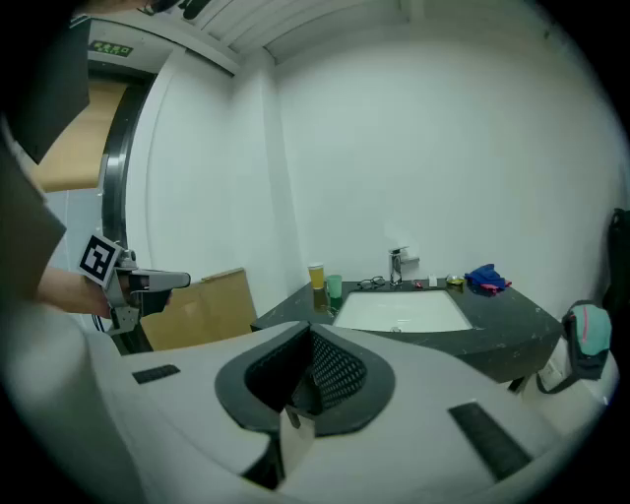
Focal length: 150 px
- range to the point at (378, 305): 21.9 in.
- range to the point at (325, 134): 29.2 in.
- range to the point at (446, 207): 21.8 in.
